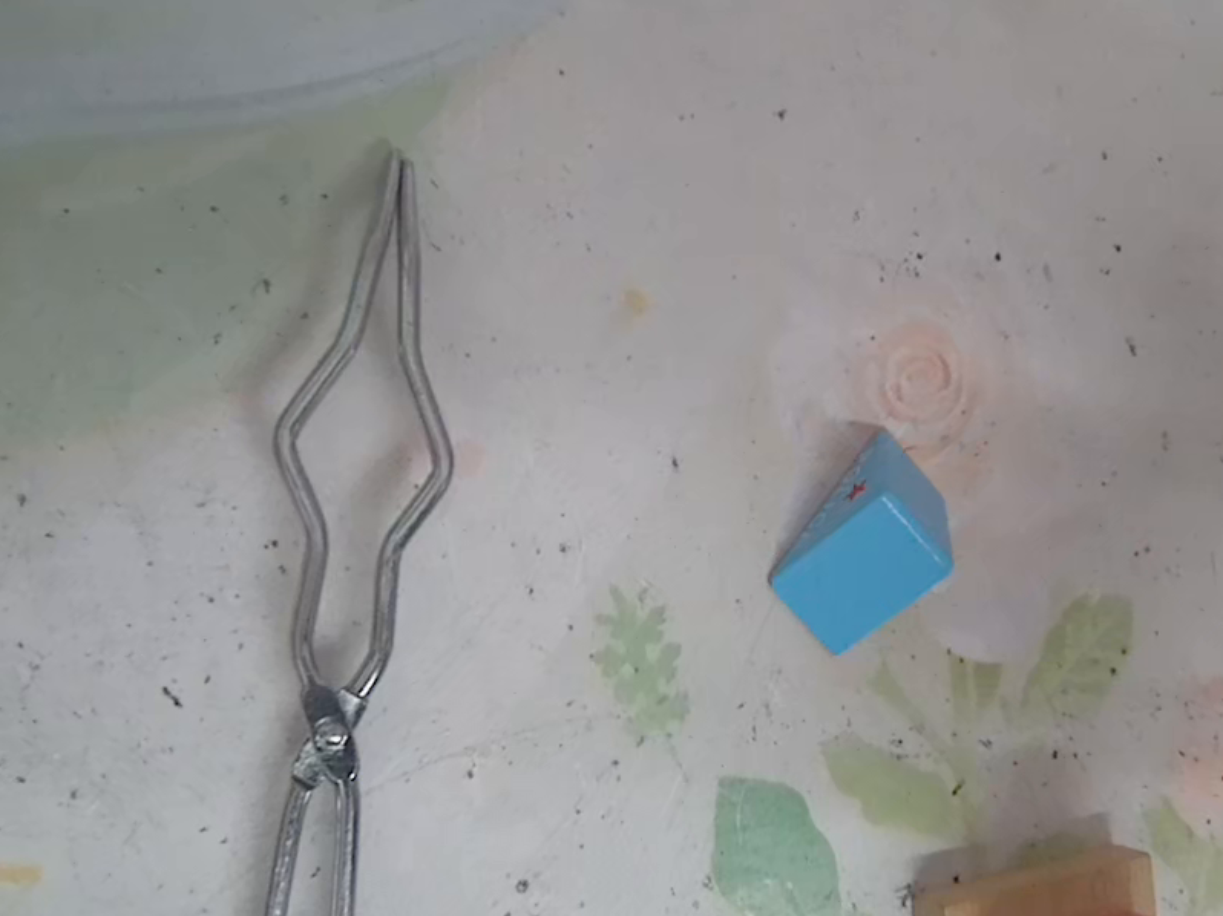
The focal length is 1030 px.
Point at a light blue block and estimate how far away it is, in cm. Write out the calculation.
Pixel: (866, 555)
Edges: (823, 503), (912, 602)
Apparent size = √((912 - 823)² + (602 - 503)²) = 133 px
Physical size ≈ 3.3 cm
Depth = focal length × physical size / apparent size = 1030 × 3.3 / 133 = 25.6 cm
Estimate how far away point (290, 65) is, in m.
0.227
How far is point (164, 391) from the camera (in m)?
0.210
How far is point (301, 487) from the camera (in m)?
0.215
